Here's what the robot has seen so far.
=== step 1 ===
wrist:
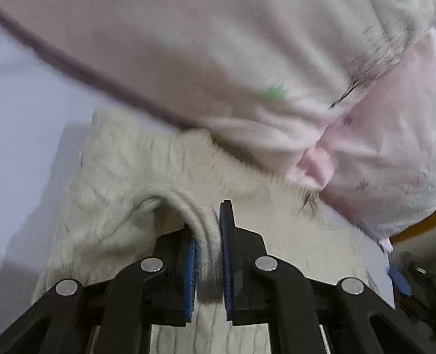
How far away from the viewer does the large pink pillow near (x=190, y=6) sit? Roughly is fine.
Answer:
15 centimetres.
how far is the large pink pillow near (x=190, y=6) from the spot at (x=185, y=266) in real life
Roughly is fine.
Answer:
15 centimetres.
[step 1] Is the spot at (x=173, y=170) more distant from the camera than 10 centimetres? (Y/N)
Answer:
Y.
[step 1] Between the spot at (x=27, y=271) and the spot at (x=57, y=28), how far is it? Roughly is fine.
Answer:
15 centimetres.
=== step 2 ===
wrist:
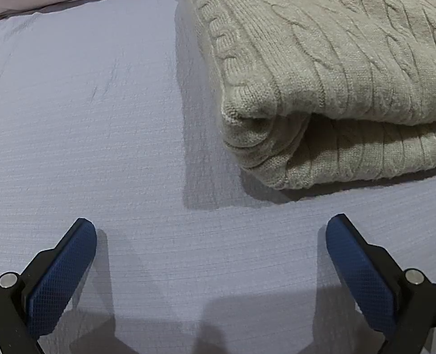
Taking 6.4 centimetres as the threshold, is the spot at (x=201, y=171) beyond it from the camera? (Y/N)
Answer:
Y.
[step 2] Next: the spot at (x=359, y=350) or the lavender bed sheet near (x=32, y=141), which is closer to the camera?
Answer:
The spot at (x=359, y=350).
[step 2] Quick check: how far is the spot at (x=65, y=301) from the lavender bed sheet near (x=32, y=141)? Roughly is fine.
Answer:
10 centimetres.
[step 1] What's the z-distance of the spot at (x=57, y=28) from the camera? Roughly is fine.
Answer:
14 centimetres.
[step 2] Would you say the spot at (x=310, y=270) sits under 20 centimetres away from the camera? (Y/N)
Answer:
Y.
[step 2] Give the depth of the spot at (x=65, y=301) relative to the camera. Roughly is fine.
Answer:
8 centimetres.
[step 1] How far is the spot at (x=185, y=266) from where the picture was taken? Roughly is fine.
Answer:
8 centimetres.
